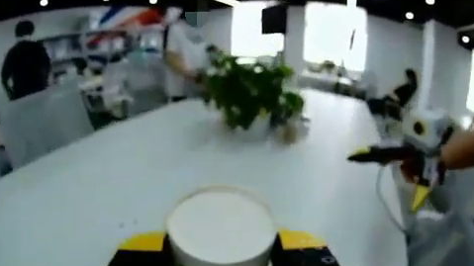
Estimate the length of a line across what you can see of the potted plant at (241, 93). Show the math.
Actual size ≈ 38.2 cm
Edges: (203, 86), (302, 106)
Apparent size = √((302 − 203)² + (106 − 86)²) = 101 px
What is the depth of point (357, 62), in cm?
387.8
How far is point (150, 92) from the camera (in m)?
2.194
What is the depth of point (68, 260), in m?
0.296
